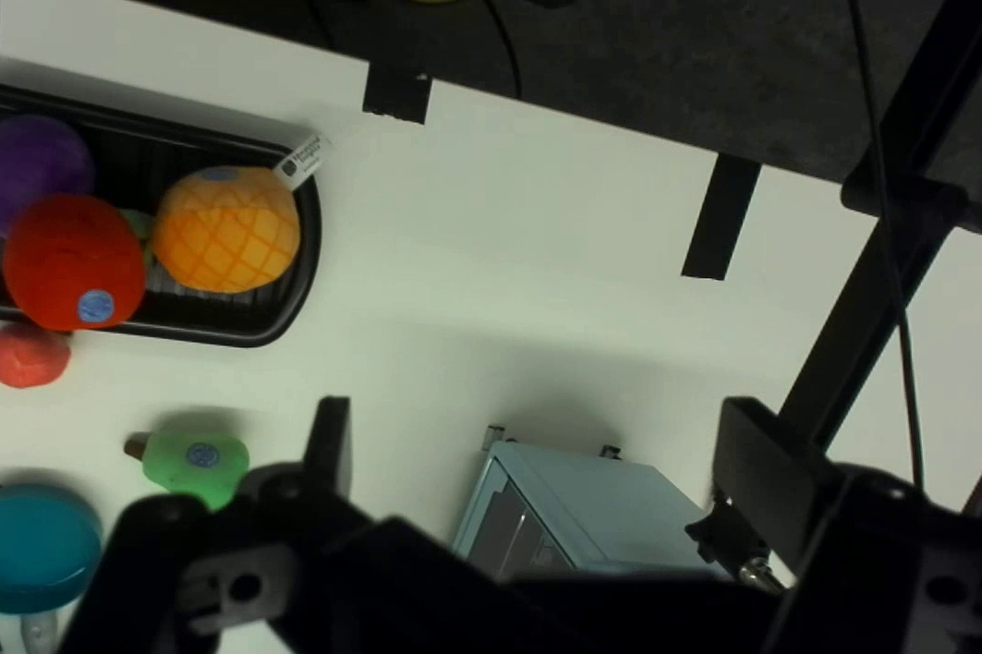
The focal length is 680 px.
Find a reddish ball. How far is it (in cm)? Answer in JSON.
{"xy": [74, 269], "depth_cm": 38.6}
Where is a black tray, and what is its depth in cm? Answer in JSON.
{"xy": [148, 151], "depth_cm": 47.2}
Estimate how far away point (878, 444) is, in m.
0.80
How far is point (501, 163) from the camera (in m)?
0.55
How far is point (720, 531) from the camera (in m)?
0.42
